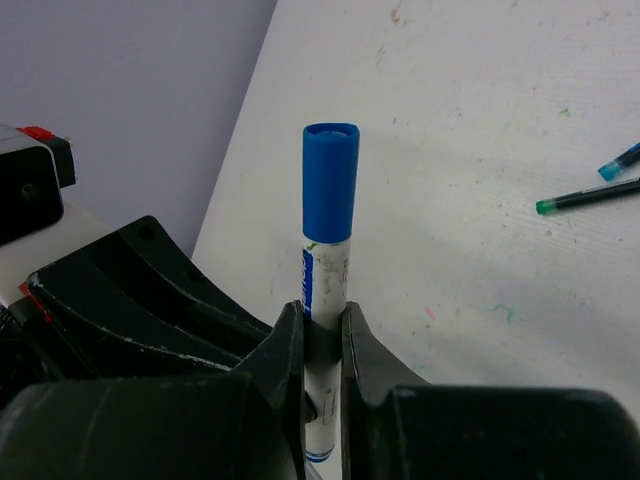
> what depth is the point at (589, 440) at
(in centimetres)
3.1 centimetres.
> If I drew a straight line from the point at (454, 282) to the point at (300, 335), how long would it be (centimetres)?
23.5 centimetres.
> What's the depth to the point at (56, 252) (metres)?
0.176 metres.
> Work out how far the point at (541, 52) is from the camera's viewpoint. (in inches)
11.6 inches.
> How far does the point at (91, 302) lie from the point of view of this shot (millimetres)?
157 millimetres.
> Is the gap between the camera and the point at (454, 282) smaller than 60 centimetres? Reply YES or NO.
YES.
